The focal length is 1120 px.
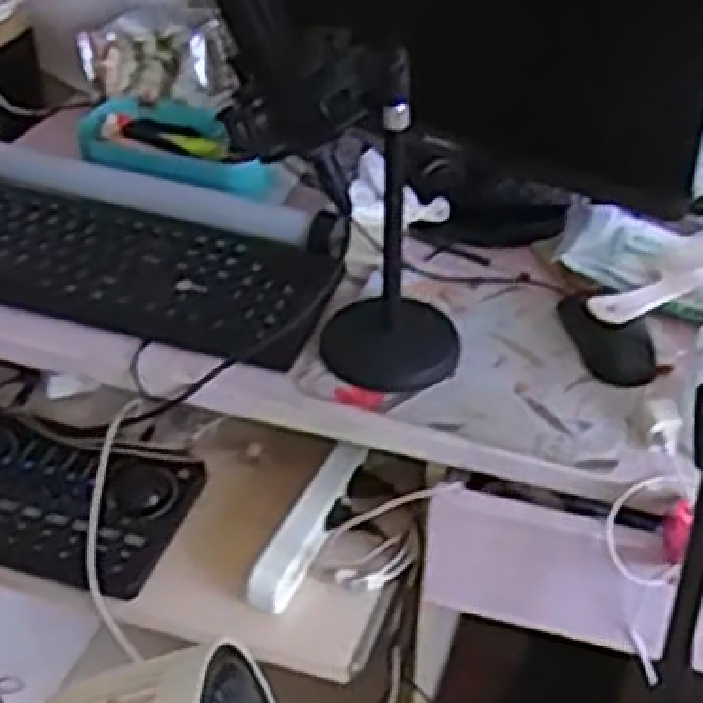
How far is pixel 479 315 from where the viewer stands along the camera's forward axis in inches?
38.51

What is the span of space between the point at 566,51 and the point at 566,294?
0.244 metres

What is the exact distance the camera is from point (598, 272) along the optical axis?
977 mm

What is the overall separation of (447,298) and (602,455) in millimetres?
228

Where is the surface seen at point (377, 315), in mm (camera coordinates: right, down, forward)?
(22, -30, 941)

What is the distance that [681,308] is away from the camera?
94.9 cm

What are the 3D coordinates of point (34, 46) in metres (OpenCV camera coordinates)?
(-0.367, -0.355, 1.325)

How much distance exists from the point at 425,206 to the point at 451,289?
0.105 m

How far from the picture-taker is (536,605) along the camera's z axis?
0.884m

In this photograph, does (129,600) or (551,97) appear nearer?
(129,600)

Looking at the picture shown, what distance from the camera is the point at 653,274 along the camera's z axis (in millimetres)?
980

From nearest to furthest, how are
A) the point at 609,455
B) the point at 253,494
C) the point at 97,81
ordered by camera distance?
1. the point at 609,455
2. the point at 253,494
3. the point at 97,81

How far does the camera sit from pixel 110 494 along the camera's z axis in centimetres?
94.8

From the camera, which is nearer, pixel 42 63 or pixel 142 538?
pixel 142 538

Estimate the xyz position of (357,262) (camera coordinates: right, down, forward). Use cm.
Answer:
(0.5, -8.2, 103.4)

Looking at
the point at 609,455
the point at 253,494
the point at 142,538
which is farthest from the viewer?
the point at 253,494

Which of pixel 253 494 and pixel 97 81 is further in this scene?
pixel 97 81

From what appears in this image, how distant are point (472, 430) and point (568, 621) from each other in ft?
0.557

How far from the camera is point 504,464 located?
847 millimetres

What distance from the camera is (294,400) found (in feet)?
2.950

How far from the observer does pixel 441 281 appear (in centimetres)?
101.2

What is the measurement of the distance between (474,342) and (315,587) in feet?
0.786

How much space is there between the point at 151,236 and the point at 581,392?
411 millimetres
